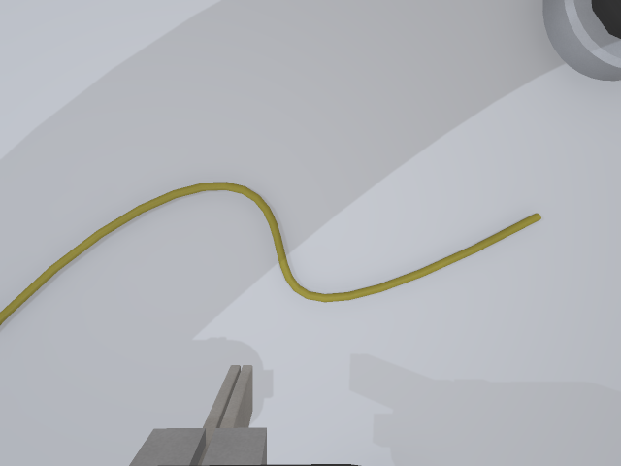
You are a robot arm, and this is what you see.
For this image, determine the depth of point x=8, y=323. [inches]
8.4 in.
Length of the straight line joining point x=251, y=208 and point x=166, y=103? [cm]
8.0 cm.
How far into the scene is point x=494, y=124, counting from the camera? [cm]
22.2 cm.
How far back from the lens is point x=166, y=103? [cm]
21.2 cm.
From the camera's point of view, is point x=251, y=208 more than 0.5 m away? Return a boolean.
False
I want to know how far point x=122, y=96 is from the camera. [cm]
21.0 cm.
